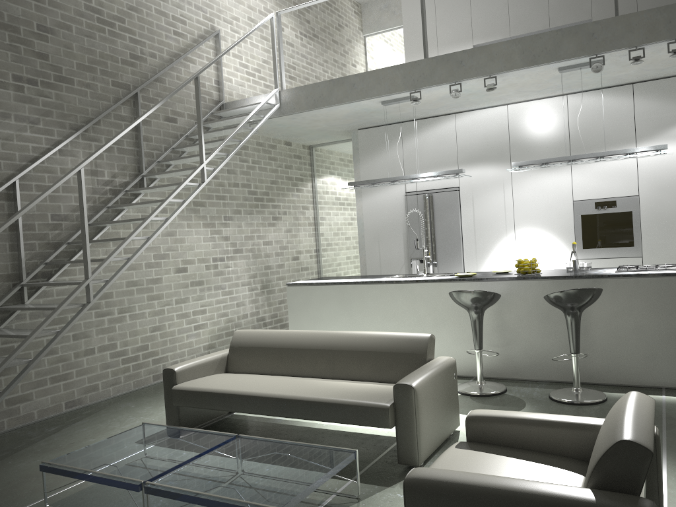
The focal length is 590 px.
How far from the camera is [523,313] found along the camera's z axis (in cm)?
546

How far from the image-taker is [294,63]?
30.1 ft

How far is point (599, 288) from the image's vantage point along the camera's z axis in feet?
15.2

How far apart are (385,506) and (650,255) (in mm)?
4976

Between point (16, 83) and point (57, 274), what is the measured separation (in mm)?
1722

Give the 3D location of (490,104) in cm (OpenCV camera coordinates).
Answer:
(190, -185, 729)

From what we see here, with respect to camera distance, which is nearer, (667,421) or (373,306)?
(667,421)

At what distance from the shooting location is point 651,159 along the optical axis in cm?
656

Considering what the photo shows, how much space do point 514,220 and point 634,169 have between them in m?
1.44

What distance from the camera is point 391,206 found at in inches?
320

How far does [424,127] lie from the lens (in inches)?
308

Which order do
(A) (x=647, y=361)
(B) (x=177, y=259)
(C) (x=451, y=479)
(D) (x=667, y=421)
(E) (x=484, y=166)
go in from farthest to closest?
(E) (x=484, y=166) → (B) (x=177, y=259) → (A) (x=647, y=361) → (D) (x=667, y=421) → (C) (x=451, y=479)

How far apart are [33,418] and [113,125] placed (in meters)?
2.95

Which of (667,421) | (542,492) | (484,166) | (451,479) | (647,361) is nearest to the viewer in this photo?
(542,492)

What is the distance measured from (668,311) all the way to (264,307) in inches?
198

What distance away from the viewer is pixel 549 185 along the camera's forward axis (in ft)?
23.3

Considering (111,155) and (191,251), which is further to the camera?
(191,251)

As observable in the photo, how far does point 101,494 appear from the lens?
3.51 metres

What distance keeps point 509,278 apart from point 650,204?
7.61 ft

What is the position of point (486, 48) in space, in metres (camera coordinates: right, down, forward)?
(1.50, -2.07, 5.90)

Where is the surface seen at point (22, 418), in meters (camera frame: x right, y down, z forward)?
(-2.73, 1.43, 5.07)

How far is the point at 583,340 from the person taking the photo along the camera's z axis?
17.1 ft

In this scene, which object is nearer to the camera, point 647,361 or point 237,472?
point 237,472
